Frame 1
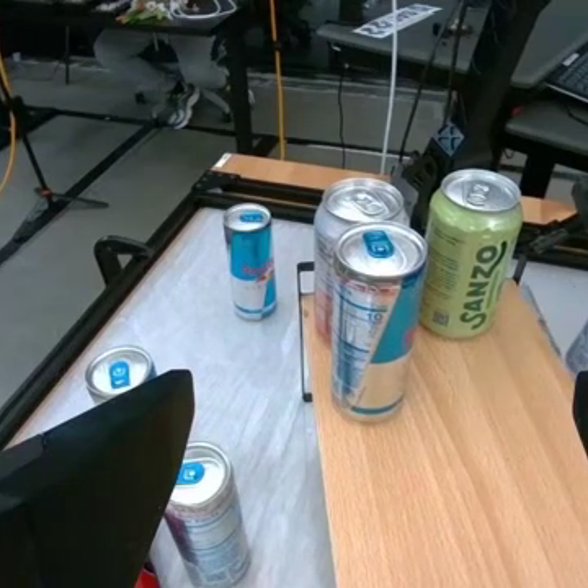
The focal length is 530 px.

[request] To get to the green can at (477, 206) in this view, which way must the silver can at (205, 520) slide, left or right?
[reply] right
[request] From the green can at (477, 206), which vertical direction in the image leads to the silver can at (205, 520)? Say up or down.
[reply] down
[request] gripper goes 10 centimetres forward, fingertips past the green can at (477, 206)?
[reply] no
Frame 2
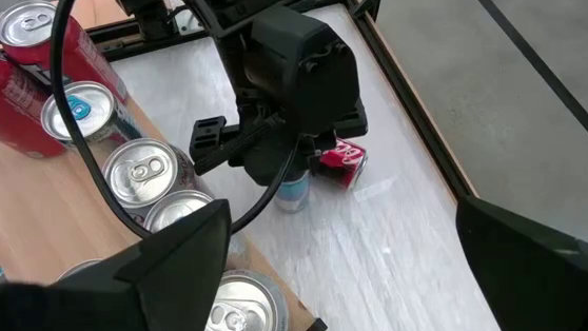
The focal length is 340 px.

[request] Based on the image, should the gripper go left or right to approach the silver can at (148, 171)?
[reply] left
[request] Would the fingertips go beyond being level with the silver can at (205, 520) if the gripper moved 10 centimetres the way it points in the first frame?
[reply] no
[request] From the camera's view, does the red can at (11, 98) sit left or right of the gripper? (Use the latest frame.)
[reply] left
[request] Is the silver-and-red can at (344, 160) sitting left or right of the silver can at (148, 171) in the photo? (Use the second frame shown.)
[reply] right
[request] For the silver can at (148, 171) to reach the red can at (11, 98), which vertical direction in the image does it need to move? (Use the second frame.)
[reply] up
